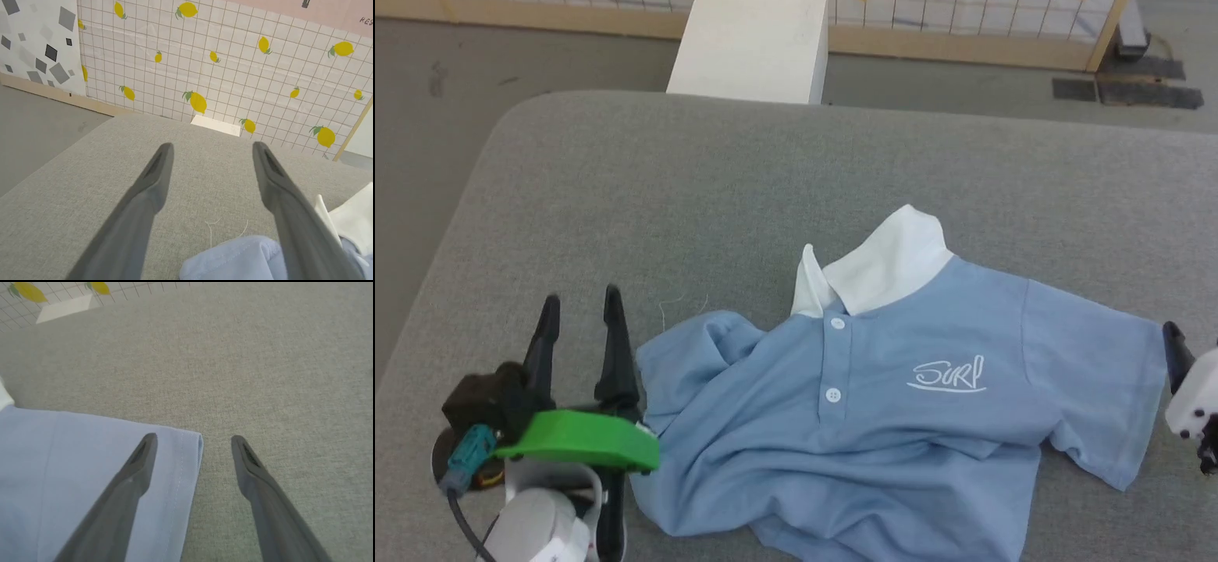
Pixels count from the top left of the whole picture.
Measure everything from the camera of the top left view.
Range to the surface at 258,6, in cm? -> 71.2 cm
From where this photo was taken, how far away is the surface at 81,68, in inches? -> 40.6 in
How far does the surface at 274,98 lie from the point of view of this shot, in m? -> 0.856 m
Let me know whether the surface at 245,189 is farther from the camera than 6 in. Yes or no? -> yes
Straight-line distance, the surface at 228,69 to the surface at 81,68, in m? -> 0.704 m
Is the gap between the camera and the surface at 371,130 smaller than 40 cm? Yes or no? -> no
